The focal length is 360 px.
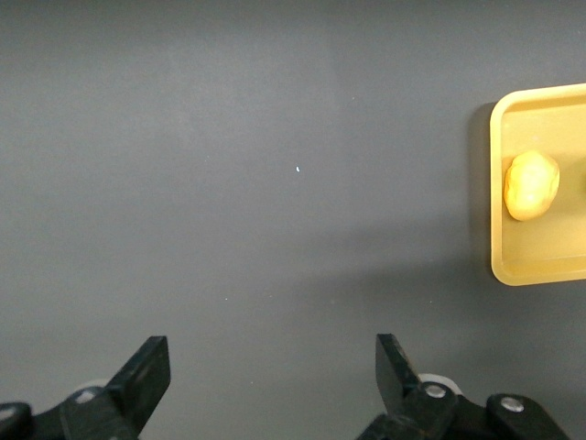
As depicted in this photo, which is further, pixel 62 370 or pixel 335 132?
pixel 62 370

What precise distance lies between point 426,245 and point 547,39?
1.026ft

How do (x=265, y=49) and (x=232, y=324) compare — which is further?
(x=232, y=324)

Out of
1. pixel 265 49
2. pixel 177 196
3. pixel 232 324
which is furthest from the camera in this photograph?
pixel 232 324

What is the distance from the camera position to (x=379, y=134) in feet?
1.605

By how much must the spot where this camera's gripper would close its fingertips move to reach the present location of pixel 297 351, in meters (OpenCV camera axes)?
(0.012, 0.135, 0.385)

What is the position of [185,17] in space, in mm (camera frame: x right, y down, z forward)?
(-146, -271, 464)

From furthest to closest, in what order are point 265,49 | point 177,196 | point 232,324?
point 232,324
point 177,196
point 265,49

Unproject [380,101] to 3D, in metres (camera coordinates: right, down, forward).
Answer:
(0.115, -0.167, 0.481)

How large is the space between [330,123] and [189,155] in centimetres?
20.2

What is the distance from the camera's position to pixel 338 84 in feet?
1.567

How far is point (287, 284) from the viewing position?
1.737ft

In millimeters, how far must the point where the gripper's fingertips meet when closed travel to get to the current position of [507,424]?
99

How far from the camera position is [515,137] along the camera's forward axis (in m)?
0.485

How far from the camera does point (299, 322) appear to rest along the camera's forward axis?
0.541 m

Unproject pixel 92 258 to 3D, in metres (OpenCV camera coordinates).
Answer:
(-0.302, 0.052, 0.524)

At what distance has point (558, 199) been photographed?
0.500 metres

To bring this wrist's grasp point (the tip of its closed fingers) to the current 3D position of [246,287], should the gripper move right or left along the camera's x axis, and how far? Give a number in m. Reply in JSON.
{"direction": "left", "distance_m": 0.063}

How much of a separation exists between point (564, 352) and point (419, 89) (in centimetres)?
46.1

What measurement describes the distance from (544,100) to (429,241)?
234 mm

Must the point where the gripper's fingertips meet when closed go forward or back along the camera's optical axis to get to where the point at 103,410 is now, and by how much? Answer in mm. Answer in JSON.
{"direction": "back", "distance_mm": 67}

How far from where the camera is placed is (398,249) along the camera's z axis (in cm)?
51.9

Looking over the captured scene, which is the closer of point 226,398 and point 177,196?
point 177,196

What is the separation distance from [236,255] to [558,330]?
1.653ft

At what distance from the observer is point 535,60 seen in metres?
0.470

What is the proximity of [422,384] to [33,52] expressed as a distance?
60.2cm

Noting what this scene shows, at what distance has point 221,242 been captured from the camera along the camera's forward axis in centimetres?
51.9
